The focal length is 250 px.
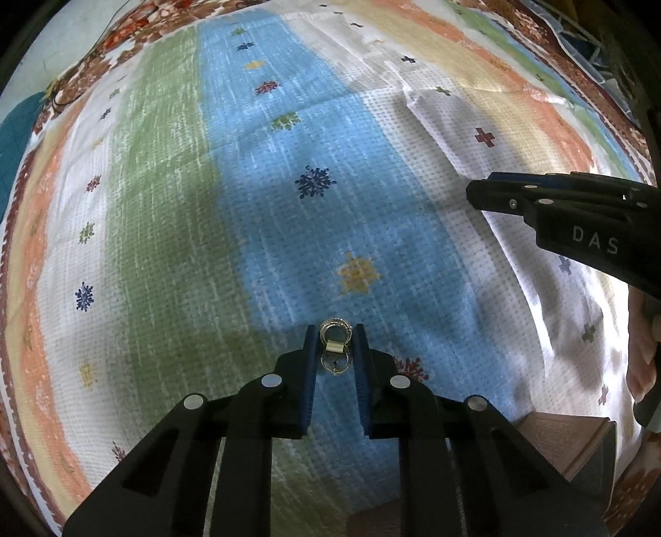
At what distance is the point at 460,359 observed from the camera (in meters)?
0.118

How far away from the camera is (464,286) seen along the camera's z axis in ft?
0.415

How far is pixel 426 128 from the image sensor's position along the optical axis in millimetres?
153

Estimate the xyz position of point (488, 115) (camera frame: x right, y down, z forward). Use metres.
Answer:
(0.135, -0.139, 0.162)

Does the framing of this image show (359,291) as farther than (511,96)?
No

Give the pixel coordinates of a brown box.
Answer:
(578, 446)

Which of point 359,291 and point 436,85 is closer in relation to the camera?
point 359,291

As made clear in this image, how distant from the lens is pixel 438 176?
0.143 m

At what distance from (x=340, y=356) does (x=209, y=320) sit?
71 mm

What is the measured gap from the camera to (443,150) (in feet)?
0.487

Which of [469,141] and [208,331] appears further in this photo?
[469,141]

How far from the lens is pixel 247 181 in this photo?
0.465 feet

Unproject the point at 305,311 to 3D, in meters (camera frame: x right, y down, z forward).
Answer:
(-0.014, 0.019, 0.124)

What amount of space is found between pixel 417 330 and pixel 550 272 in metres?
0.110

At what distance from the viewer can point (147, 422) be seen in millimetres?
97

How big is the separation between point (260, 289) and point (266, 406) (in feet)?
0.227

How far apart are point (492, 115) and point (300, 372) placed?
0.247 metres

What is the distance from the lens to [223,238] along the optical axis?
0.133 m
